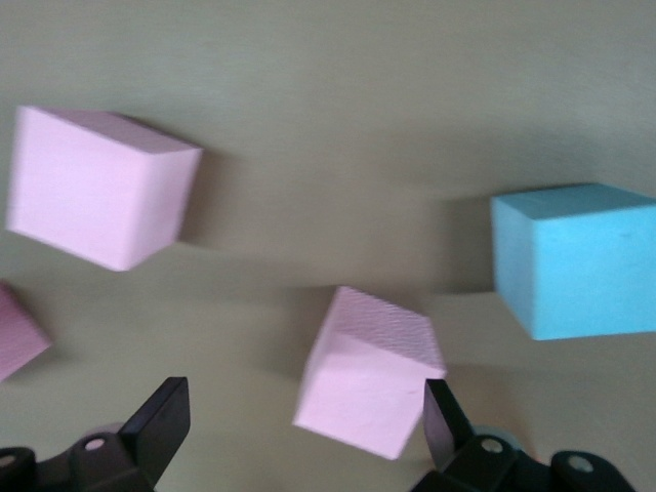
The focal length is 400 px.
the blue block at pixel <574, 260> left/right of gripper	Right.
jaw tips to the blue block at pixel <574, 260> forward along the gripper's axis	2 cm.
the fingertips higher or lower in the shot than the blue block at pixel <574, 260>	Lower.
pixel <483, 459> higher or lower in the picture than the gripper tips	Lower.
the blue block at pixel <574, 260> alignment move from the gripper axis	Right: 12 cm, up: 6 cm.
